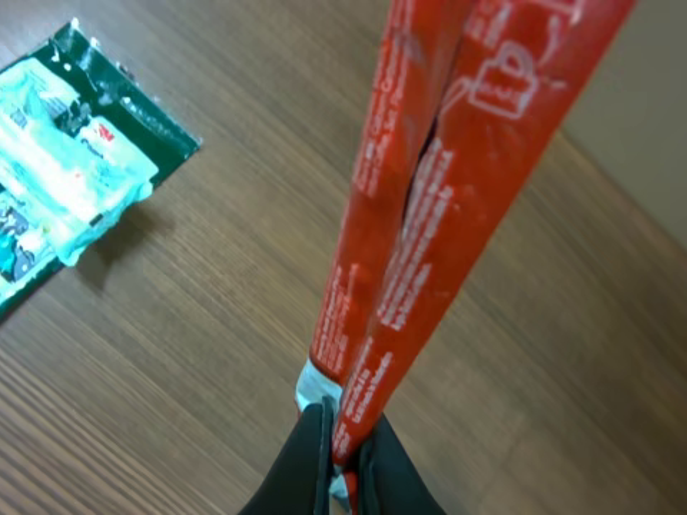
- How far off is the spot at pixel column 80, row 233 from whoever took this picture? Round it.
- approx. 32 centimetres
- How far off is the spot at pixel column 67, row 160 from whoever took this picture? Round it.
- approx. 32 centimetres
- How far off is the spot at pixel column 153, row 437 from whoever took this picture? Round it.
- approx. 34 centimetres
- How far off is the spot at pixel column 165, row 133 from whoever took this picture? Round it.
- approx. 38 centimetres
